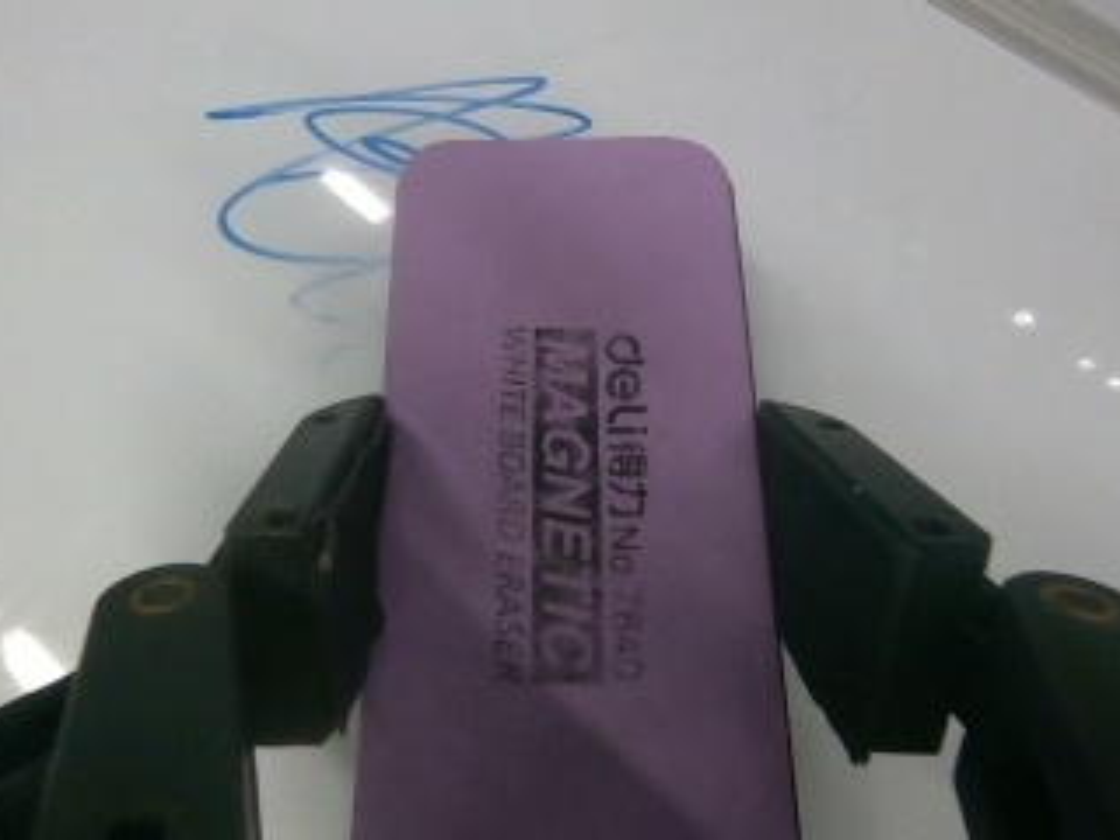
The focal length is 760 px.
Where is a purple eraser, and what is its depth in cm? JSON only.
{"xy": [572, 715], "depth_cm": 8.0}
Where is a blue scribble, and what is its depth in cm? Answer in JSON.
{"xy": [460, 110], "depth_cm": 15.2}
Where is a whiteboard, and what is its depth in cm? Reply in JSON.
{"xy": [43, 358], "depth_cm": 13.3}
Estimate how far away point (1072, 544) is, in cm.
12.6
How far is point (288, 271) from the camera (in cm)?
13.9
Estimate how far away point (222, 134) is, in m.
0.149
